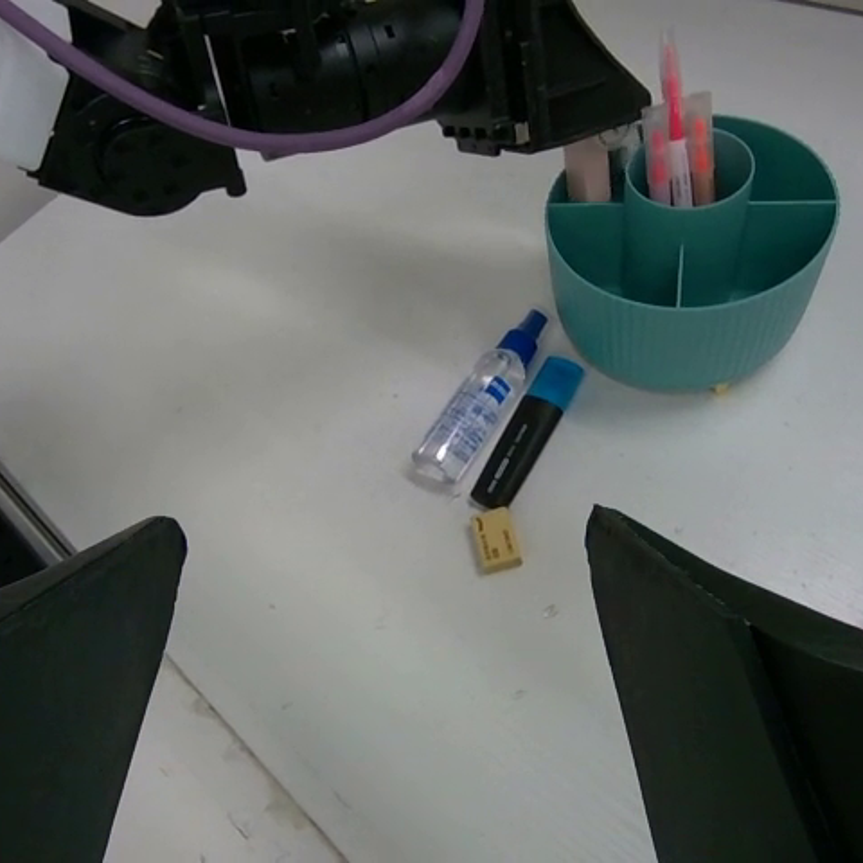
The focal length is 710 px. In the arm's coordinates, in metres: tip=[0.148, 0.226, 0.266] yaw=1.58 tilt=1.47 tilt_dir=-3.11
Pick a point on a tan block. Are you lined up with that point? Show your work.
Tan block: at (495, 538)
Going straight down, the gripper lands at: (519, 746)
Error right in the image ≈ -0.002 m
Error up in the image ≈ 0.106 m
Image right, in the arm's axes = (cos(yaw), sin(yaw)) = (cos(1.58), sin(1.58)) = (-0.009, 1.000)
Image up, in the arm's axes = (-sin(yaw), cos(yaw)) = (-1.000, -0.009)
Move = error right × image right + error up × image up = -0.002 × (-0.009, 1.000) + 0.106 × (-1.000, -0.009) = (-0.106, -0.003) m
New position = tip + move = (0.148, 0.226) + (-0.106, -0.003) = (0.042, 0.223) m
Distance to move = √((-0.106)² + (-0.003)²) = 0.106 m
Lined up (within 0.02 m)? 0.106 ≥ 0.02, so no
